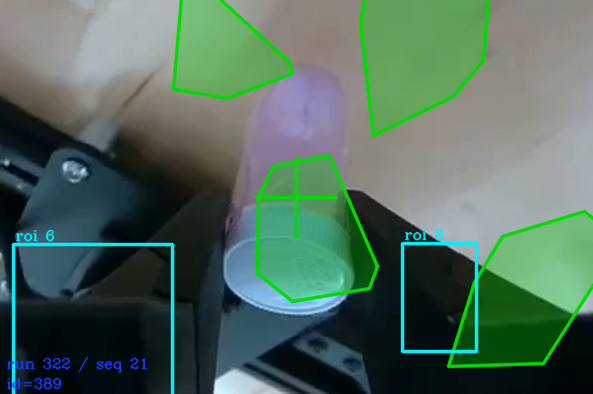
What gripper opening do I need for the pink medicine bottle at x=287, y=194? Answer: Looks like 23 millimeters.
